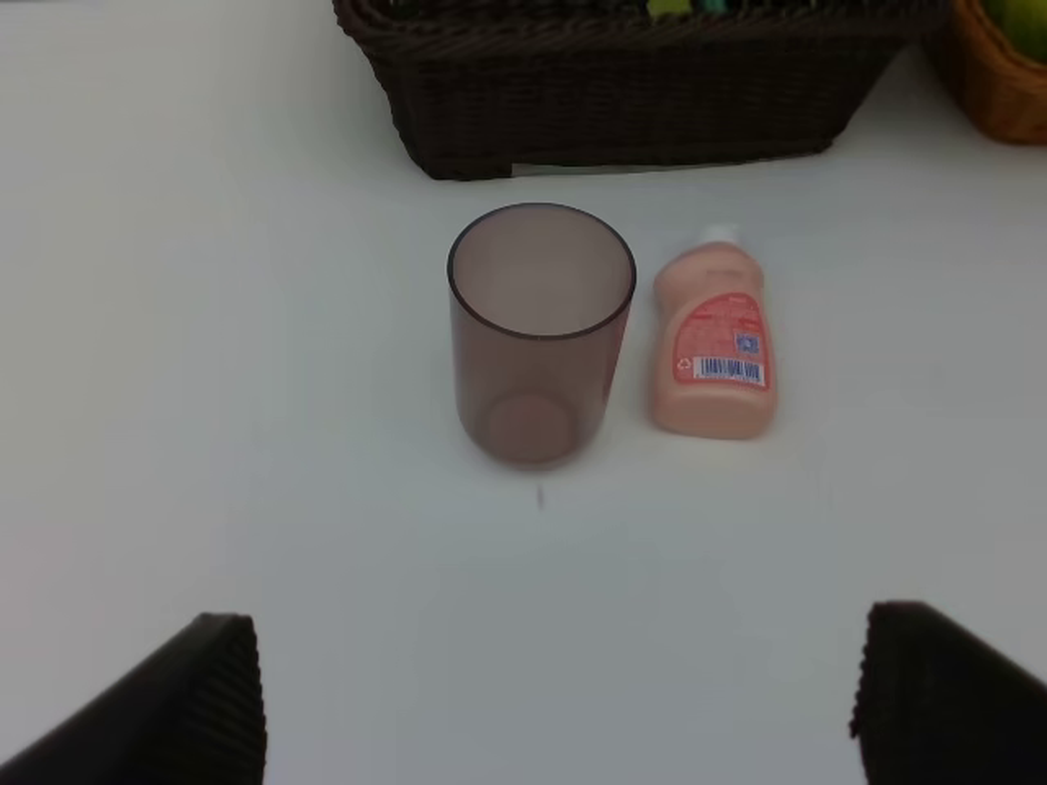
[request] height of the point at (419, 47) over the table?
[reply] 9.3 centimeters
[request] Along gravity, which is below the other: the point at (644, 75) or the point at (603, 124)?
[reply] The point at (603, 124)
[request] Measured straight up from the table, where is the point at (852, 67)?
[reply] 6.9 centimeters
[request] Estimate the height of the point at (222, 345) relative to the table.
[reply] 0.0 centimeters
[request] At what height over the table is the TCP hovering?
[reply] 23.8 centimeters
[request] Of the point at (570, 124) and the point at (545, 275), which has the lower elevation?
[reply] The point at (570, 124)
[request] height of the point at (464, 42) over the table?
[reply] 9.5 centimeters
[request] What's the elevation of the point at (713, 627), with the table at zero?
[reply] 0.0 centimeters
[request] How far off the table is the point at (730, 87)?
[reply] 5.9 centimeters
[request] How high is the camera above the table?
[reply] 35.5 centimeters
